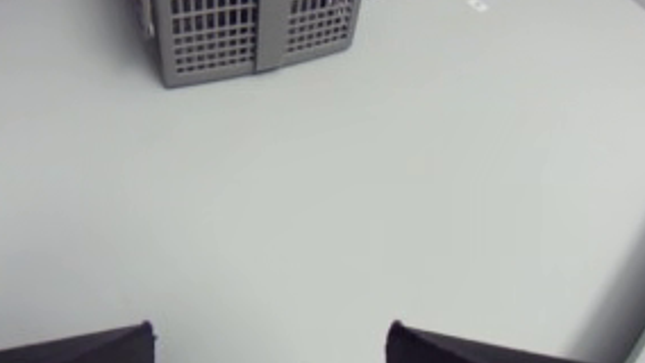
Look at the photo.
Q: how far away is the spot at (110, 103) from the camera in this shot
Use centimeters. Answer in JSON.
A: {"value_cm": 32.4}
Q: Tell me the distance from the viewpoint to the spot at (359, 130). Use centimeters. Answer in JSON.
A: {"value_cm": 33.6}
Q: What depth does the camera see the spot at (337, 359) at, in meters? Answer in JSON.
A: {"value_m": 0.243}
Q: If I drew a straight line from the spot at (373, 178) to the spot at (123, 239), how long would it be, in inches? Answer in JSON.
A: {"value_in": 5.9}
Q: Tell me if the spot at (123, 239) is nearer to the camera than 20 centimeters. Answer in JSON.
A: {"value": false}
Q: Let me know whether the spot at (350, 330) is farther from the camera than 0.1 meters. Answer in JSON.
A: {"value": true}
